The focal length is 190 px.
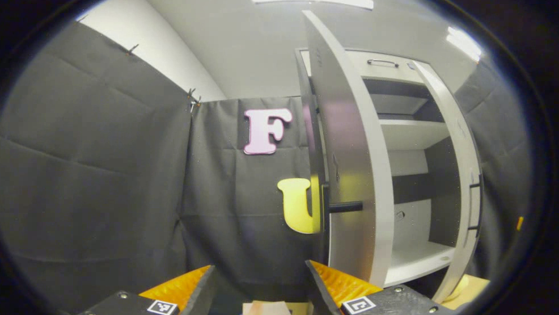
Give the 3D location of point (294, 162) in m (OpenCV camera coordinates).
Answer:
(0.082, 0.027, 0.977)

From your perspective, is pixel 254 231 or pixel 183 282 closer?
pixel 183 282

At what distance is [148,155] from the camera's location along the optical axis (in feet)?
2.31

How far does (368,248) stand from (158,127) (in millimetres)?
1026

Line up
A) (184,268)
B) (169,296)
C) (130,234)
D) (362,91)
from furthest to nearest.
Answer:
1. (184,268)
2. (130,234)
3. (362,91)
4. (169,296)

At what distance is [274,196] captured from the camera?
895mm

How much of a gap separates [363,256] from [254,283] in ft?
2.75

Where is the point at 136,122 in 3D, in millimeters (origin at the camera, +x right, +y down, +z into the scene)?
(-662, -210, 653)

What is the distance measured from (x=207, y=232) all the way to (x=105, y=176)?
596 millimetres

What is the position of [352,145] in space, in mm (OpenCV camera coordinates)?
(87, -18, 204)

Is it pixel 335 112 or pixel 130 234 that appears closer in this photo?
pixel 335 112

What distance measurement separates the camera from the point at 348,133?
0.21 metres

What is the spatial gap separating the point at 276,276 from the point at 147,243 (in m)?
0.64

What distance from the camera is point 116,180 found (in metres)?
0.49

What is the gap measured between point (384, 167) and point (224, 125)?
1.08 m

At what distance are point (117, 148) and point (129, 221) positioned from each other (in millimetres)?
352

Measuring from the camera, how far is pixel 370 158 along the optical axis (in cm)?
15.1

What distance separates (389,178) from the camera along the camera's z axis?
0.14 meters

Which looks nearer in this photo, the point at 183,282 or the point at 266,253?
the point at 183,282

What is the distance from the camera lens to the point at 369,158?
153 millimetres

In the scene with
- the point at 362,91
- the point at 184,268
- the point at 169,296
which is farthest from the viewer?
the point at 184,268

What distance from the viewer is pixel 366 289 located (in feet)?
0.25

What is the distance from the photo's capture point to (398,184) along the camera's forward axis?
634 millimetres
